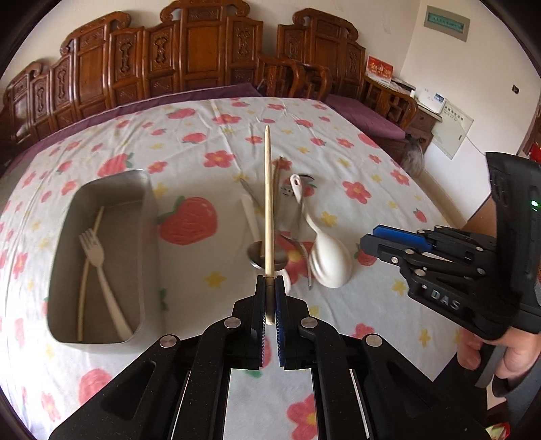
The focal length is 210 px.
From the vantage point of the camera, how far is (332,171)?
0.360 metres

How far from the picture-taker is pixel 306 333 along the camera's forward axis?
7.4cm

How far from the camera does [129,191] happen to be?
238 millimetres

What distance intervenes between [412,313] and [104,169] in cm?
55.6

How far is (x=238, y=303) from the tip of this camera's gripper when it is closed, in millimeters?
39

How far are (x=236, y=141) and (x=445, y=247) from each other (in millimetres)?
381

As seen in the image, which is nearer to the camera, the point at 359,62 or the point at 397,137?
the point at 397,137

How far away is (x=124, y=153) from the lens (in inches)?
12.85

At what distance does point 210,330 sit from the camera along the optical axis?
2.82 inches

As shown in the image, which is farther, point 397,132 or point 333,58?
point 333,58

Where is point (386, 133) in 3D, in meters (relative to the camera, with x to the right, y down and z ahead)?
(0.615, -0.512, 0.889)

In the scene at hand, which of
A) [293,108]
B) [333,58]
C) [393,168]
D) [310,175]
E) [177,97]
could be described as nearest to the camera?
[310,175]

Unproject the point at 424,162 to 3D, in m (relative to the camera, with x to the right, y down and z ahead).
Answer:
(1.358, -0.593, 1.387)

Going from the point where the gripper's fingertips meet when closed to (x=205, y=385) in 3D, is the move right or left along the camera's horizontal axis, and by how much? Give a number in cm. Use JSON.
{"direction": "left", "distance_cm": 1.9}

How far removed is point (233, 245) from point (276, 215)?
7.2 centimetres

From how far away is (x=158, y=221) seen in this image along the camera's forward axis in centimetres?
24.2

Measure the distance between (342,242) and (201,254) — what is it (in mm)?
164

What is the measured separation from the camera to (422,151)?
133.5 cm

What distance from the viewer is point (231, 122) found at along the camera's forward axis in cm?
43.1

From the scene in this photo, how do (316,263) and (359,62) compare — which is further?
(359,62)

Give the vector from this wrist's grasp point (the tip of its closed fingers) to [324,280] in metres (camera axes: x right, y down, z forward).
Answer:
(0.059, 0.020, 0.088)

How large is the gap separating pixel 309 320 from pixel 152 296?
14.6 centimetres

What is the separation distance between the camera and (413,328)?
194 millimetres

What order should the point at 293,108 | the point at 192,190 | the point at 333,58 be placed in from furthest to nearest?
1. the point at 333,58
2. the point at 293,108
3. the point at 192,190

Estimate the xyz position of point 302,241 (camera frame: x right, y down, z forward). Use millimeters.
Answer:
(40, 13, 254)

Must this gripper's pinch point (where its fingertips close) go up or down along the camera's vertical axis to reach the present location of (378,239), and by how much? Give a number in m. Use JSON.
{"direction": "up", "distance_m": 0.027}

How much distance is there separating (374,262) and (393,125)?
1.138m
